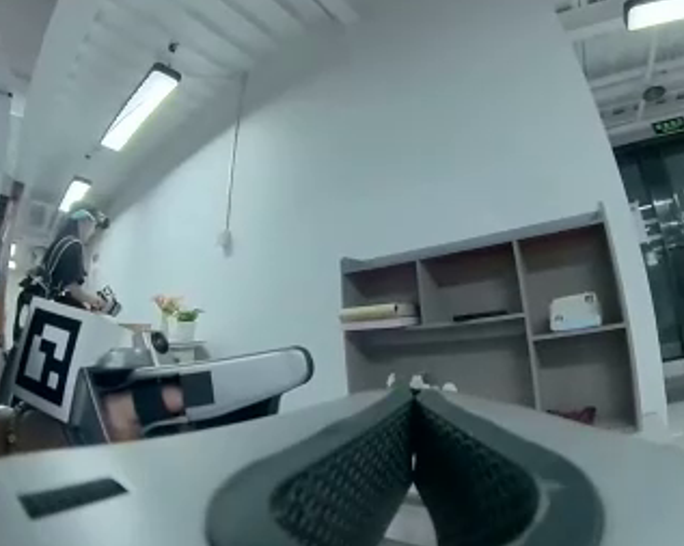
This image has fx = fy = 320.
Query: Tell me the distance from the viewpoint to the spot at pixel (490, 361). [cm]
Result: ~94.8 cm
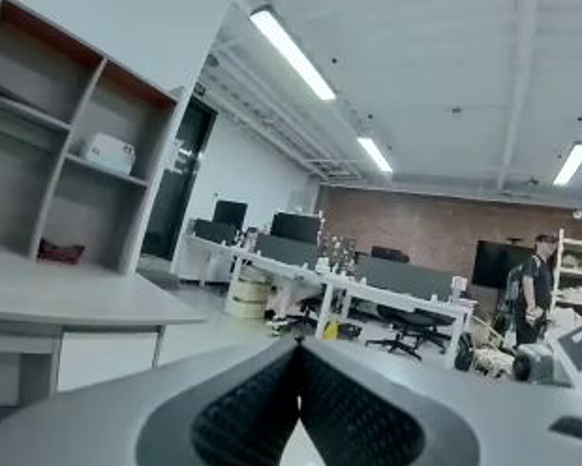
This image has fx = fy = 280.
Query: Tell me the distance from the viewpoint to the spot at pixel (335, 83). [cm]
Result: ~302.4 cm
